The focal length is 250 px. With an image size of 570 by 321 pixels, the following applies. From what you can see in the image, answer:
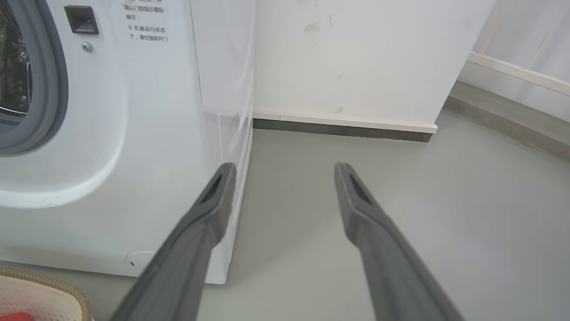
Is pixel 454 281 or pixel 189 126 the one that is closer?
pixel 189 126

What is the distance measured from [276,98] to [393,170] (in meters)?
0.464

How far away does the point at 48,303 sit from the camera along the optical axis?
1.204 ft

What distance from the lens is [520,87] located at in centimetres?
119.1

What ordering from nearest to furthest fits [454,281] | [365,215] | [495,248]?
1. [365,215]
2. [454,281]
3. [495,248]

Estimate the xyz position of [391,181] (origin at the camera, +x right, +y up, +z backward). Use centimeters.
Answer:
(33.4, -6.4, -79.2)

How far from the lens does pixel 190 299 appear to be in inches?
2.62

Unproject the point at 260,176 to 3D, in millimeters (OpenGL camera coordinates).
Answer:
(-76, -49, -766)

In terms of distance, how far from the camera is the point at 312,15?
0.714 metres

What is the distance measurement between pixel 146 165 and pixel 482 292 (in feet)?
2.274

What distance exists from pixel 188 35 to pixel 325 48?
0.659 metres

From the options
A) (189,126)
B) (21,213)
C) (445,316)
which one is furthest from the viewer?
(21,213)

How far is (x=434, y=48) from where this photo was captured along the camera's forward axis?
0.762 m

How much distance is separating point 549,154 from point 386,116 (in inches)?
27.71

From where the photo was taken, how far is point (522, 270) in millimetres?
576

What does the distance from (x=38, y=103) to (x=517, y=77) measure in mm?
1666

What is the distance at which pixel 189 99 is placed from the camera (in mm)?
229

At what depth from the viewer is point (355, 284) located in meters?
0.532

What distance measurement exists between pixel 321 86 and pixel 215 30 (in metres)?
0.627

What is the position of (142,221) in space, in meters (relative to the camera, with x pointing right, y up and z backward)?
(-0.203, -0.086, -0.352)

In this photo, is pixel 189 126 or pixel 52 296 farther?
pixel 52 296

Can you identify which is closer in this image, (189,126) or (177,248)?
(177,248)

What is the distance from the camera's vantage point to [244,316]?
0.471m
